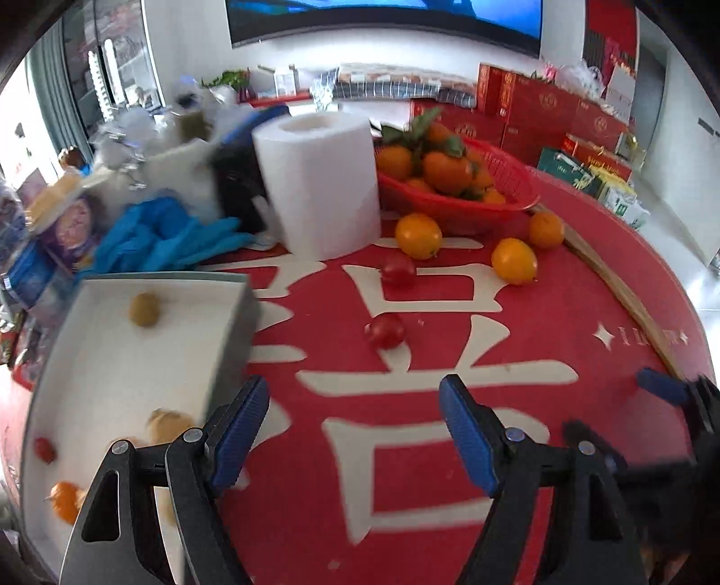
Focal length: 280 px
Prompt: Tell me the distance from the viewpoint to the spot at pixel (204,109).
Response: 15.5 centimetres

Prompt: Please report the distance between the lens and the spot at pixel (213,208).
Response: 20.6 centimetres

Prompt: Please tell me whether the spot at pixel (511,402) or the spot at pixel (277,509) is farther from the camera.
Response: the spot at pixel (511,402)

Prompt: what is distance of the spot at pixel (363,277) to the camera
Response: 19.9 centimetres

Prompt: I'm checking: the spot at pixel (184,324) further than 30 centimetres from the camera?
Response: no

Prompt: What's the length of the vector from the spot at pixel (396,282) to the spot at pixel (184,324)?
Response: 15.8 centimetres

